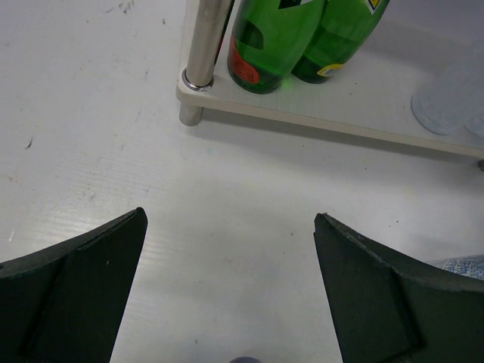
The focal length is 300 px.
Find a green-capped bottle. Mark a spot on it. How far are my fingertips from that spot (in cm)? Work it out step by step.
Where the fingertips would meet: at (229, 218), depth ≈ 14.9 cm
Green-capped bottle: at (273, 32), depth ≈ 23.0 cm
Ahead = object depth - fingertip depth = 23.0 - 14.9 = 8.1 cm
Right of the fingertips ≈ 3.1 cm
Down from the fingertips ≈ -13.6 cm
Total distance = √(ahead² + right² + down²) = √(8.1² + 3.1² + (-13.6)²) = 16.1 cm
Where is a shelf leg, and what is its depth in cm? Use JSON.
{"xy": [214, 11], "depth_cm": 20.8}
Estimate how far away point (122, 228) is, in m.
0.121
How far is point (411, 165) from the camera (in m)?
0.411
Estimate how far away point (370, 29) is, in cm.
25.9
